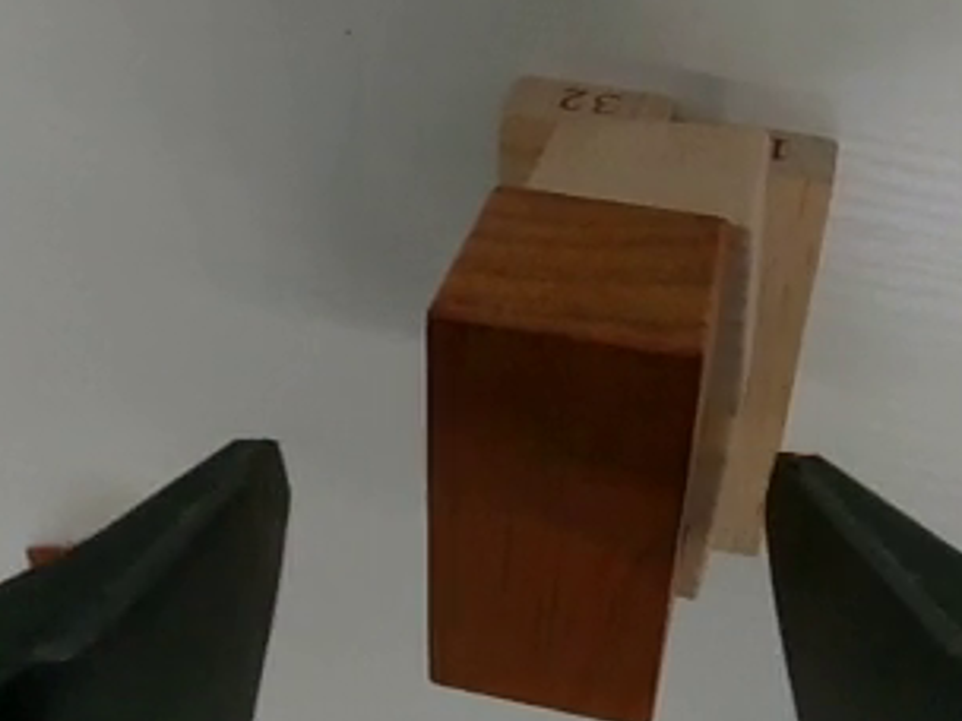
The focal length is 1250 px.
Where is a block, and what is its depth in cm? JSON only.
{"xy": [574, 308], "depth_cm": 13.2}
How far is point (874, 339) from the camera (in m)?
0.20
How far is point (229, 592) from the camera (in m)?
0.12
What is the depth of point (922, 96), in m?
0.18
